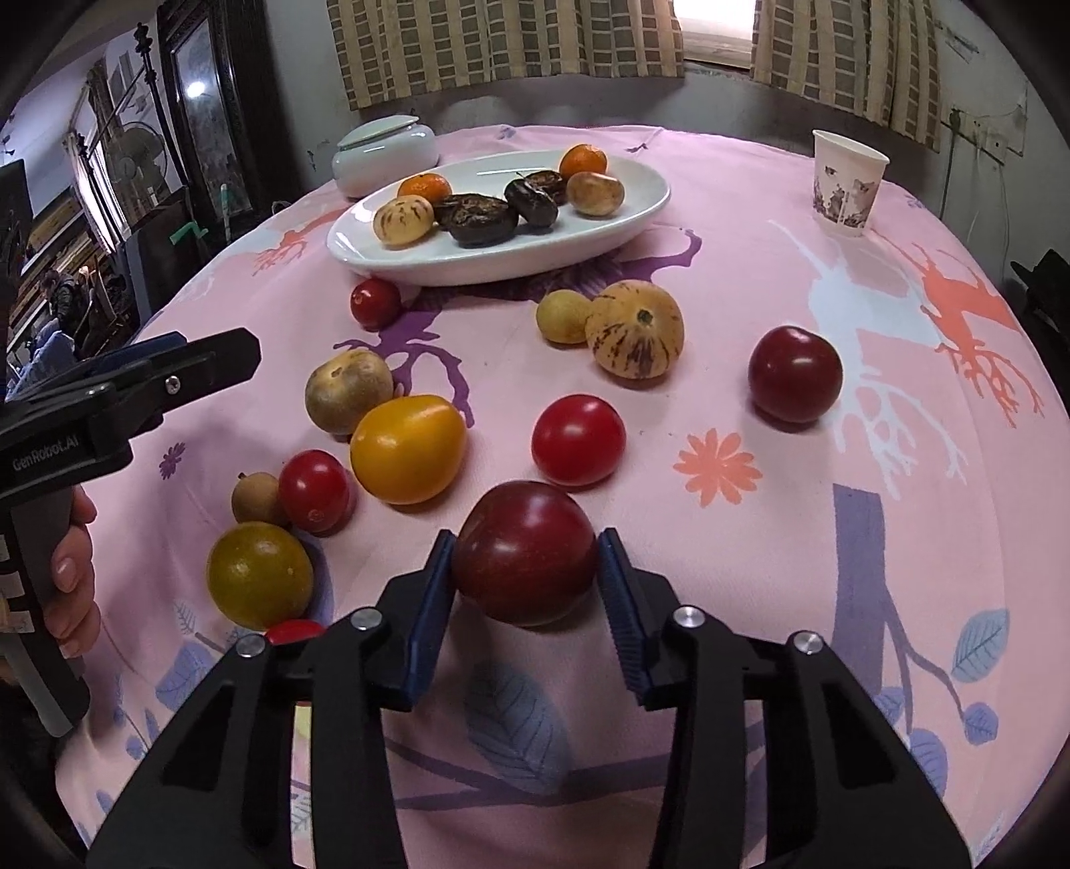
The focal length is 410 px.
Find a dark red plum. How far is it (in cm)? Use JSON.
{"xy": [525, 552], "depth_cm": 9.8}
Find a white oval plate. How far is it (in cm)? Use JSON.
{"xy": [622, 221], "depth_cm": 19.3}
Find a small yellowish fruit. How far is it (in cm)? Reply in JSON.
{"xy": [564, 316], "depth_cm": 17.6}
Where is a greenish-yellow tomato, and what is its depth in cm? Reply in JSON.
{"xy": [259, 573], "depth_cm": 10.4}
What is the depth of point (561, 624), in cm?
11.5
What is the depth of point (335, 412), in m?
0.157
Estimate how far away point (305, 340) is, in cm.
22.7
